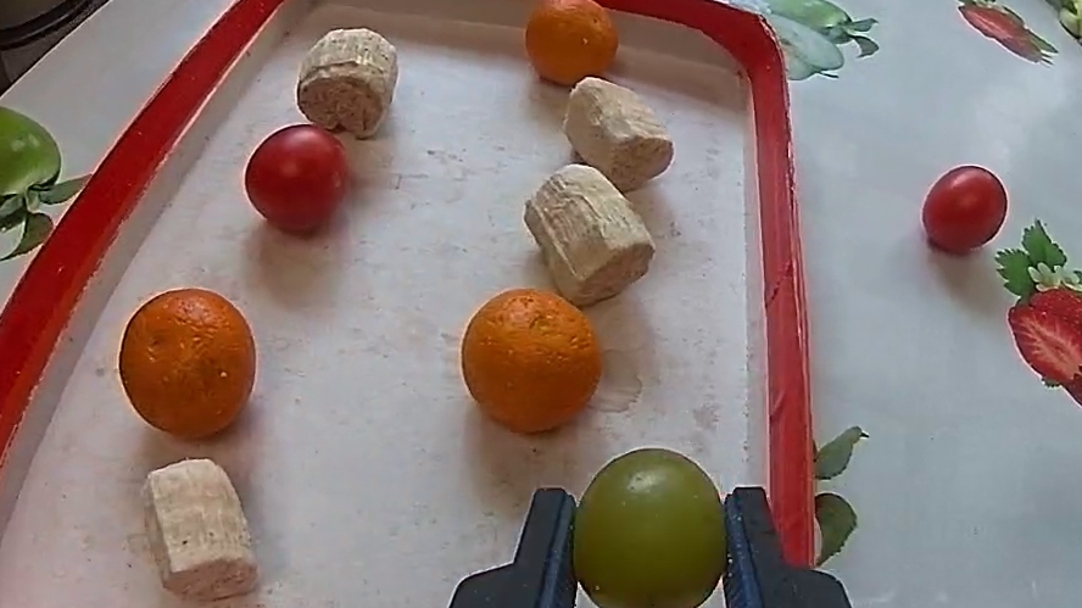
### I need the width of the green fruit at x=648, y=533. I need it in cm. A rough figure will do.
3

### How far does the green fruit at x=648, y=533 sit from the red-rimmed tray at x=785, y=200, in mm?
146

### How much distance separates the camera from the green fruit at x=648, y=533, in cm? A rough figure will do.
11

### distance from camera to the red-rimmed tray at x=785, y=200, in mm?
231

